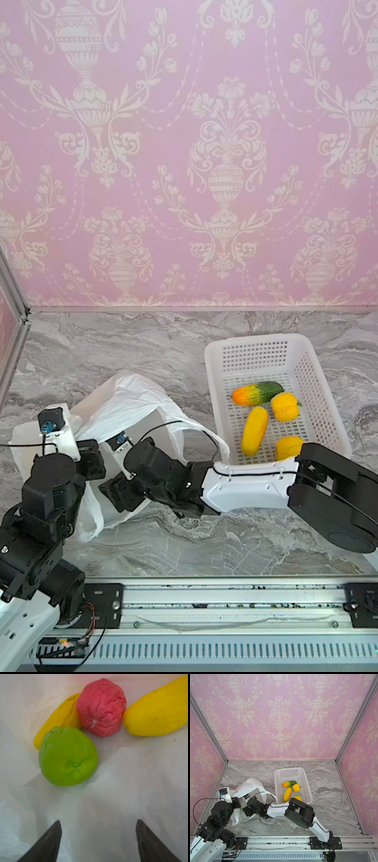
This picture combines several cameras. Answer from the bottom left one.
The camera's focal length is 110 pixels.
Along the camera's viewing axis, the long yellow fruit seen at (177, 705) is 12 cm out.
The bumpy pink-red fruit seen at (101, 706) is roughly 6 cm across.
